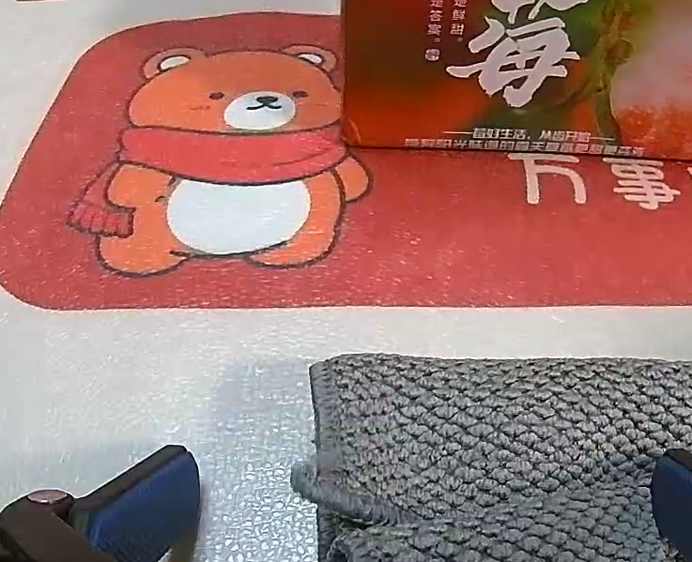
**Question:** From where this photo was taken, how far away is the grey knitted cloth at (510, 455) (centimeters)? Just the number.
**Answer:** 13.7

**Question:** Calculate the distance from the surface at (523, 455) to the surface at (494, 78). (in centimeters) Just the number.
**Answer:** 13.3

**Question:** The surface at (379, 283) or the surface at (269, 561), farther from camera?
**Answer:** surface at (379, 283)

